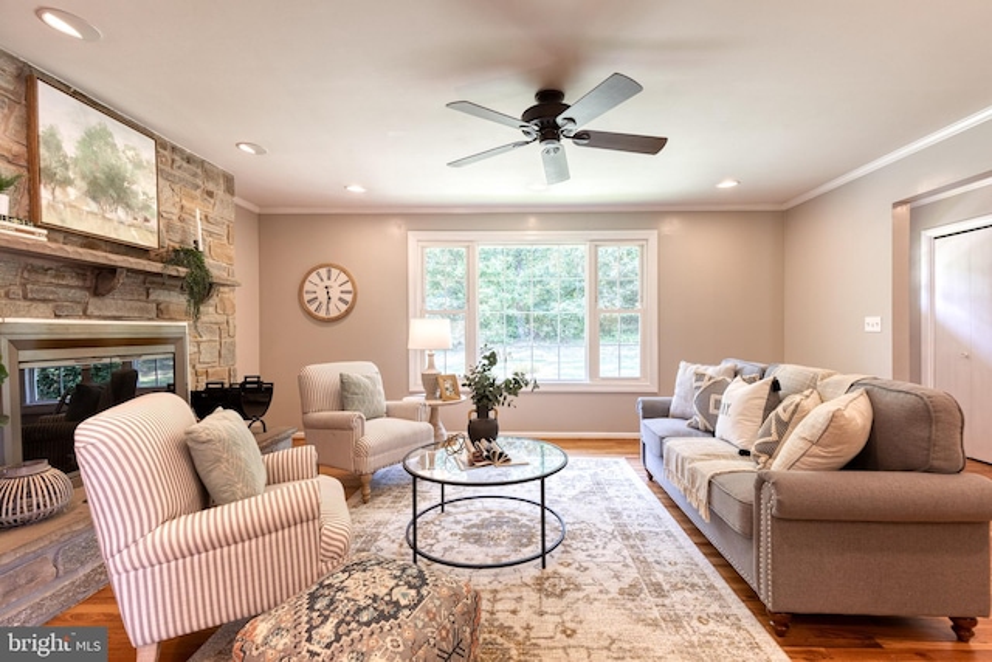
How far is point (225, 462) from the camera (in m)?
1.645
